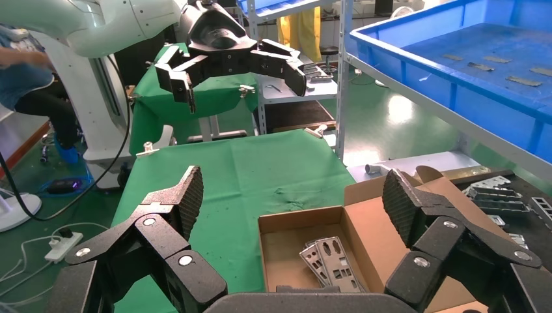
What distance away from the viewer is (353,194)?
55.3 cm
